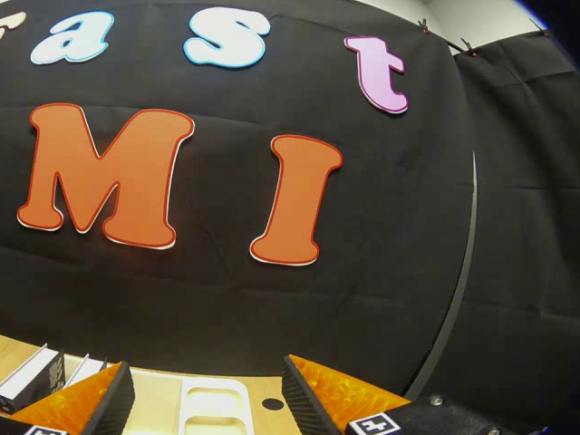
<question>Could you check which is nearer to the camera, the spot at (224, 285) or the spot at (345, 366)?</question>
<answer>spot at (224, 285)</answer>
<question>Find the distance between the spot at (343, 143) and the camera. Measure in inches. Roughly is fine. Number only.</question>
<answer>26</answer>
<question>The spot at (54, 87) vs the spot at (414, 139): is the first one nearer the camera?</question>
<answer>yes</answer>
